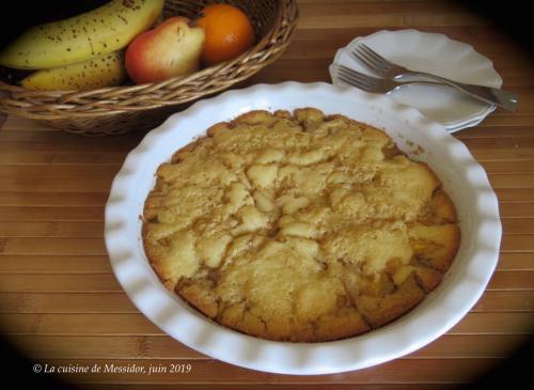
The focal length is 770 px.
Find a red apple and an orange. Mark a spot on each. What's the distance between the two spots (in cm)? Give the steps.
Red apple: at (165, 51), depth ≈ 67.8 cm
Orange: at (224, 33), depth ≈ 70.9 cm
Difference across the image ≈ 5.6 cm
Depth difference = 70.9 − 67.8 = 3.1 cm
Distance = √(difference across the image² + depth difference²) = √(5.6² + 3.1²) = 6.4 cm
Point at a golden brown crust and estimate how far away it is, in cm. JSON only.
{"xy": [298, 225], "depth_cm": 59.7}
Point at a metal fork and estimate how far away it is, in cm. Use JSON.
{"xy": [403, 71], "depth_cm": 75.1}
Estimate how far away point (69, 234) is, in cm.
65.5
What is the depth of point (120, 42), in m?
0.687
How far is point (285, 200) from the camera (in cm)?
61.9
